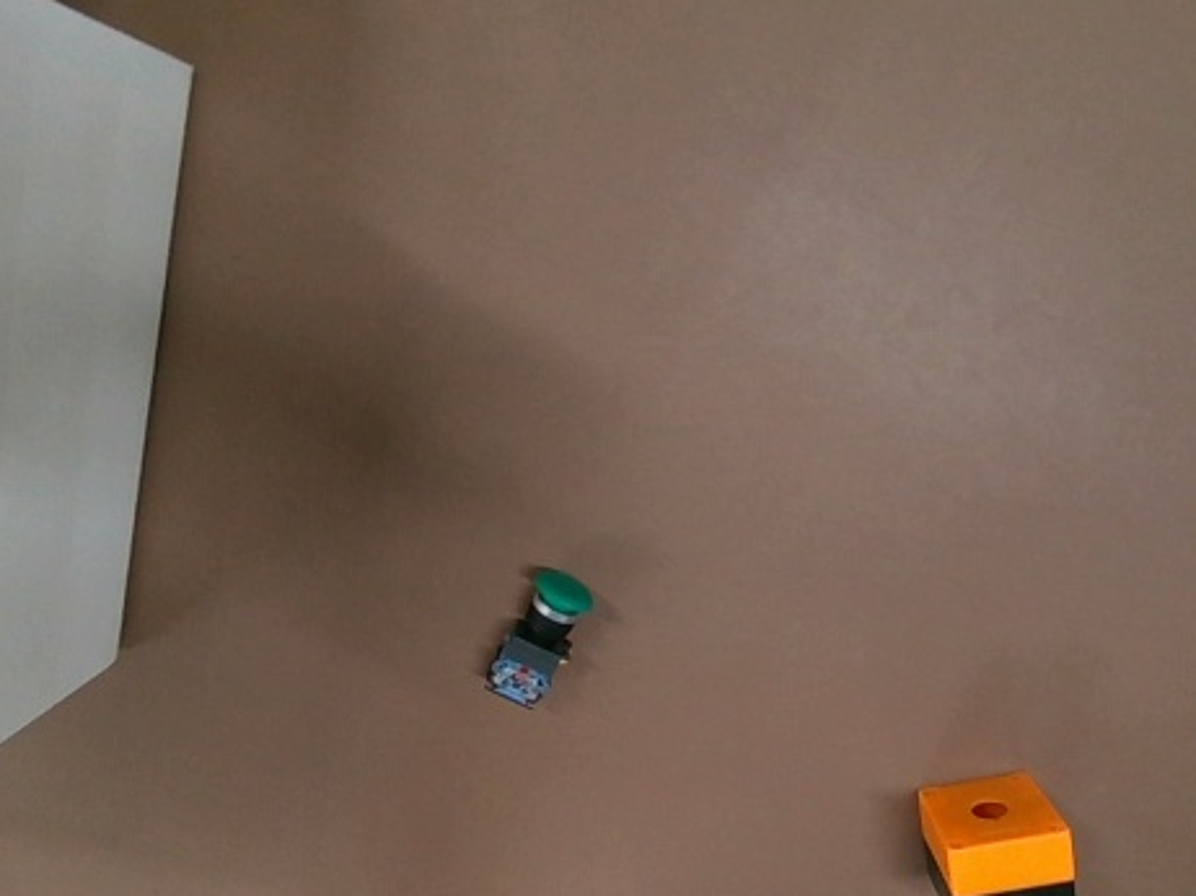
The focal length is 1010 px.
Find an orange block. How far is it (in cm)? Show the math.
Location: (995, 829)
Edges: (927, 846), (1065, 823)
Span in the image = sqrt((1065 - 927)^2 + (846 - 823)^2) = 140 px
Actual span: about 8.0 cm
Distance from the camera = focal length * actual span / span in the image = 1010 * 8.0 / 140 = 57.7 cm
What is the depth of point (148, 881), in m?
0.672
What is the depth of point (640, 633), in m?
0.620
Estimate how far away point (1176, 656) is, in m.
0.620
